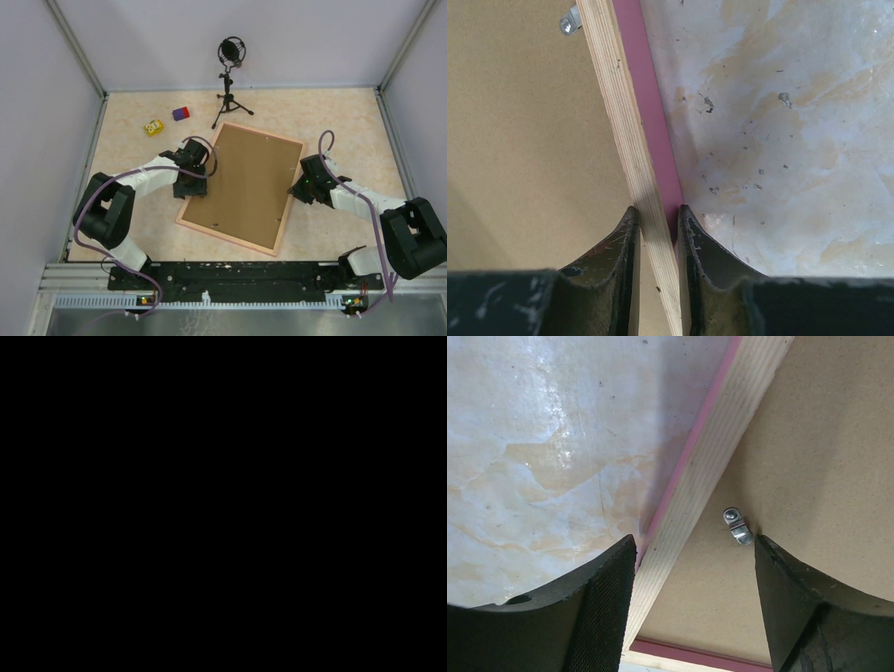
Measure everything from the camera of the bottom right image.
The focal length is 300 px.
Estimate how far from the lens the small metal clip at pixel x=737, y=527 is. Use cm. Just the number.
15.0

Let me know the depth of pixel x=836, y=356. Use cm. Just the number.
10.6

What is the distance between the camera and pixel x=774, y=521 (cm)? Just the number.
14.8

